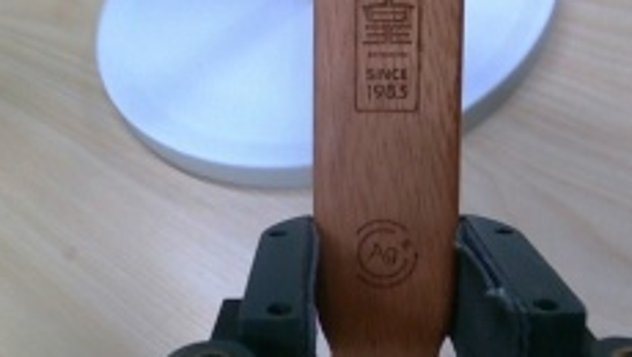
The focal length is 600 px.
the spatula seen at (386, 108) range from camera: 3.4 in.
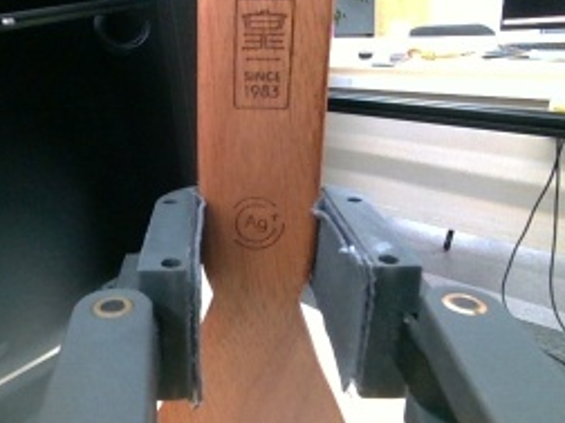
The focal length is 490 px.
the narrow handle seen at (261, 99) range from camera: 3.4 in.
